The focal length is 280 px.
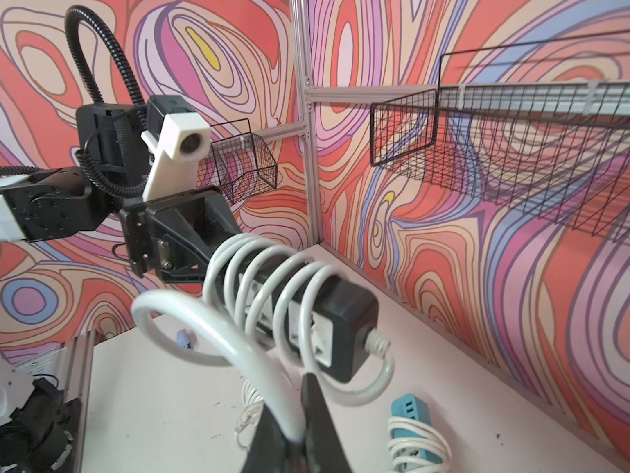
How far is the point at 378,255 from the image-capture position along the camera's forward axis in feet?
2.593

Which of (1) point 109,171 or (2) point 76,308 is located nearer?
(1) point 109,171

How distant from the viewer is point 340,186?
2.756 feet

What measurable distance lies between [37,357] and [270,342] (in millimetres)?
815

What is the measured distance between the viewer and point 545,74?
408mm

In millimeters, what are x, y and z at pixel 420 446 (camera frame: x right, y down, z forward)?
(142, 268, 392)

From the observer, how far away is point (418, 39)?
0.526 meters

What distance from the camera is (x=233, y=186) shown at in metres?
0.759

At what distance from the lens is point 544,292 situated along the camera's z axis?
496 mm

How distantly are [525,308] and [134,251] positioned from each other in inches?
24.53

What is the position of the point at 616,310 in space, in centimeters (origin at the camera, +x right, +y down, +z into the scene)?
(42.4, 9.7, 42.9)

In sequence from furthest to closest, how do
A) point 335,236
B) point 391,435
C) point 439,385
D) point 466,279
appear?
point 335,236 → point 466,279 → point 439,385 → point 391,435

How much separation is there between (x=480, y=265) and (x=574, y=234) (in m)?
0.154

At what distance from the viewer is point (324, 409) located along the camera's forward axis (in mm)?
77

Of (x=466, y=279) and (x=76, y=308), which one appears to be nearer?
(x=466, y=279)

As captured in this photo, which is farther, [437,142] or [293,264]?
[437,142]

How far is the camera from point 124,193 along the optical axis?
0.265m

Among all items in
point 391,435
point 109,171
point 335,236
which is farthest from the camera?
point 335,236

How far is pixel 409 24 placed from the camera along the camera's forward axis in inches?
20.76

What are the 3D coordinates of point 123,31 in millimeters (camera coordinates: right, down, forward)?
(-399, -396, 533)

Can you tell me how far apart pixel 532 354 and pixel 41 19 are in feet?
3.508

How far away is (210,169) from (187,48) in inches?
10.24

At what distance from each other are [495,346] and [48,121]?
1.006 metres
